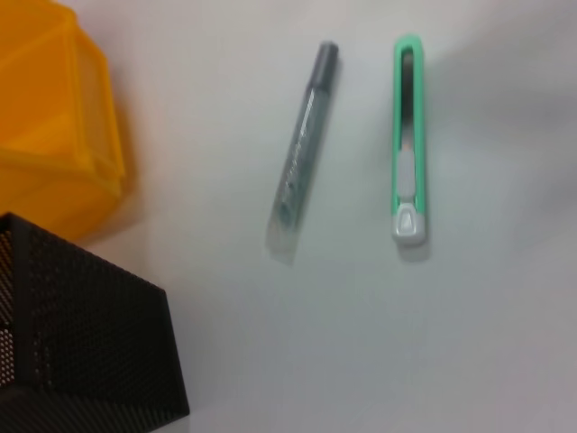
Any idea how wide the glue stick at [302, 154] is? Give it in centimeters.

1.9cm.

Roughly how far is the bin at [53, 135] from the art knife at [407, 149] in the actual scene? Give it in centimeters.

28.1cm.

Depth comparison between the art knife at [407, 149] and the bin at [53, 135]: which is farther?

The bin.

